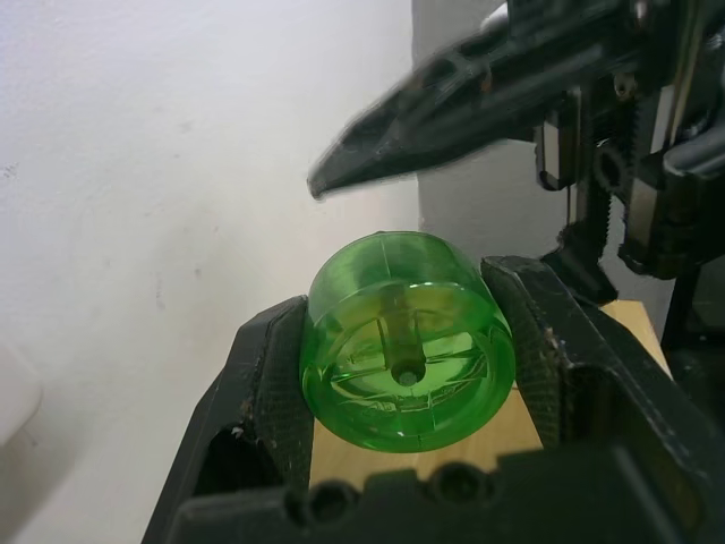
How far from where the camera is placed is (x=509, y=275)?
90 millimetres

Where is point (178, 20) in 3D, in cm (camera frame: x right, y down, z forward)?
(-9.7, -13.2, 23.3)

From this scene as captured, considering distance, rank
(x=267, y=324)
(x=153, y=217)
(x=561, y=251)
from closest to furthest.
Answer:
1. (x=267, y=324)
2. (x=561, y=251)
3. (x=153, y=217)

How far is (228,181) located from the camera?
29.6cm

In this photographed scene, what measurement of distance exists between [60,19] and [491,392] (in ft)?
0.686

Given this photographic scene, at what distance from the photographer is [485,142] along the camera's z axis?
9.6 centimetres

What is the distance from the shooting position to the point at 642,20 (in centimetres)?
9.0

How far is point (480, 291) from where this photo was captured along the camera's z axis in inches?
3.39

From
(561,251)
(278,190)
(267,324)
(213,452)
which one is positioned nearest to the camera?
(213,452)

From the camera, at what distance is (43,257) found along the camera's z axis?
183mm

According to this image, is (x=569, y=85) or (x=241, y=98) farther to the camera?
(x=241, y=98)

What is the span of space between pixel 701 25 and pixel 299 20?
32.5 centimetres

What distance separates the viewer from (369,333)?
85 millimetres

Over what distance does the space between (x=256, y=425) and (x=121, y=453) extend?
0.736ft

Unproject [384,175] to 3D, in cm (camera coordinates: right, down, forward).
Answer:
(0.5, -2.1, 10.0)

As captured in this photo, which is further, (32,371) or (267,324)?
(32,371)

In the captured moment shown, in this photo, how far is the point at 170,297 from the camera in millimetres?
260

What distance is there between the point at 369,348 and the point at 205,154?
0.225 metres

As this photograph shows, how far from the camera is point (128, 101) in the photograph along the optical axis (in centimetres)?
21.1

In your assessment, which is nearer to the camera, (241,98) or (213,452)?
(213,452)

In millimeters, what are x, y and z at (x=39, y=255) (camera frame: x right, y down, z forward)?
(-133, -6, 181)

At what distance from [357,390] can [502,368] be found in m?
0.029
